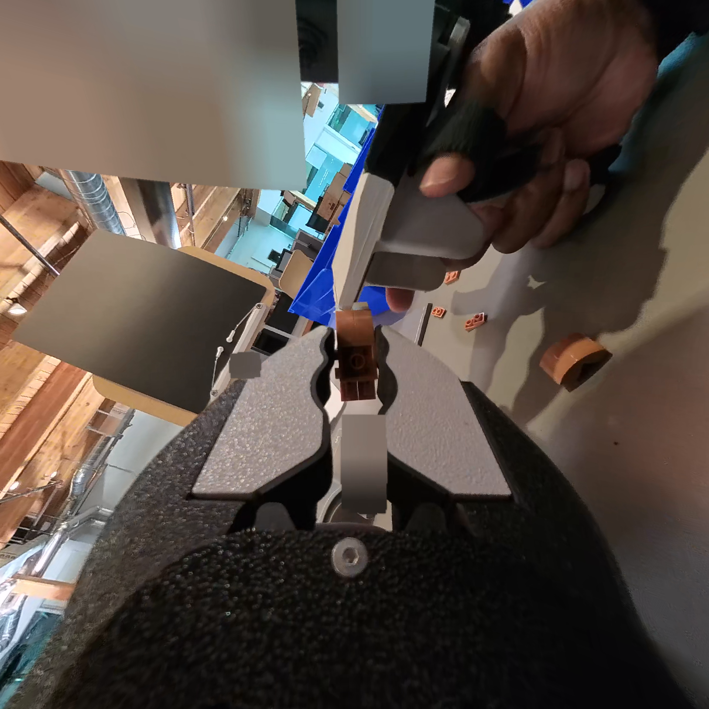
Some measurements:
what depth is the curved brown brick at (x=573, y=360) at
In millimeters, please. Estimated at 127 mm.
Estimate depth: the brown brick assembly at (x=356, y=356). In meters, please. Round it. Somewhere near 0.13 m.
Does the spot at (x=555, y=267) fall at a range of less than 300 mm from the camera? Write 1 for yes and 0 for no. 1
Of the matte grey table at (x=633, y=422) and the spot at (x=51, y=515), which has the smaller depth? The matte grey table at (x=633, y=422) is nearer.
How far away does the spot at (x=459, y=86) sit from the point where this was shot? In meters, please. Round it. It's roughly 0.13 m from the lens.
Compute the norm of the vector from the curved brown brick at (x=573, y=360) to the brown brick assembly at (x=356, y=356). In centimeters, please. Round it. The distance is about 9 cm.
